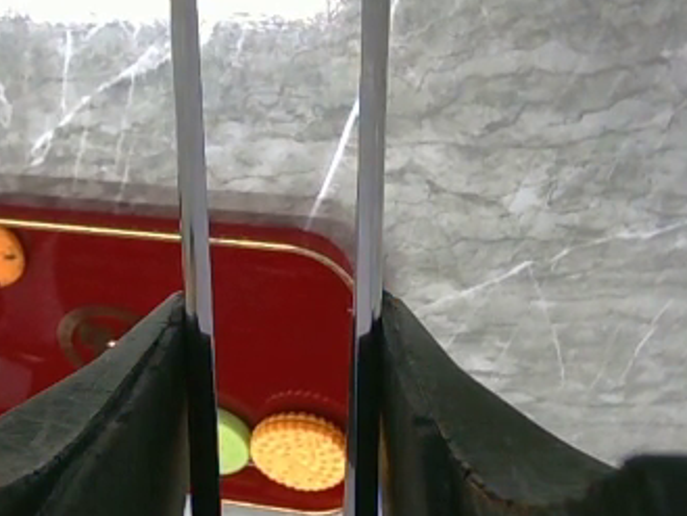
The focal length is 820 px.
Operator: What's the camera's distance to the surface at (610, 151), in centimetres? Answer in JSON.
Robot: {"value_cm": 28.4}
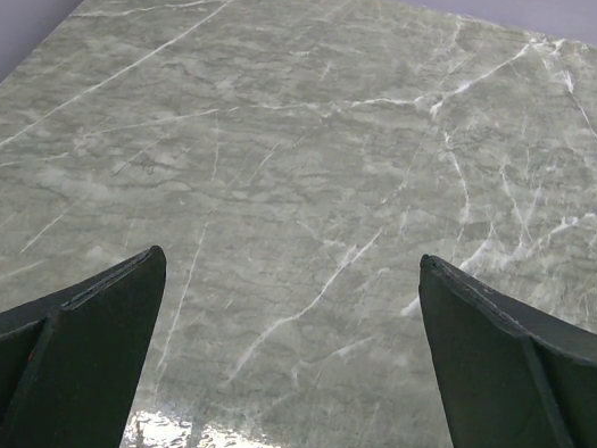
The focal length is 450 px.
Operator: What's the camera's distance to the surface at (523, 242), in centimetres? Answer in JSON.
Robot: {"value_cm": 28.7}
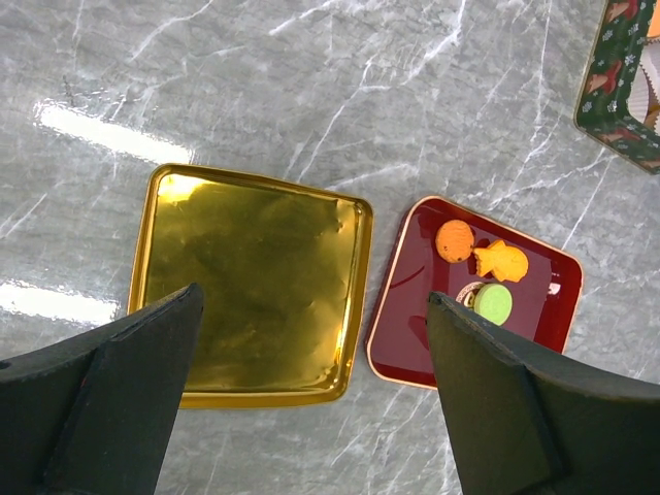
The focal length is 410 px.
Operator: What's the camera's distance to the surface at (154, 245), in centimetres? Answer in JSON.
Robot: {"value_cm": 28.7}
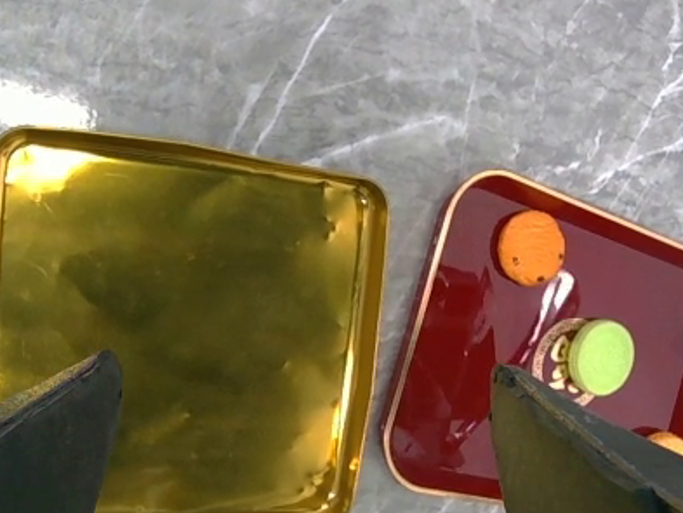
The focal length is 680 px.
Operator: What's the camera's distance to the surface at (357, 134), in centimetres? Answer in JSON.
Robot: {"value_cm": 33.5}
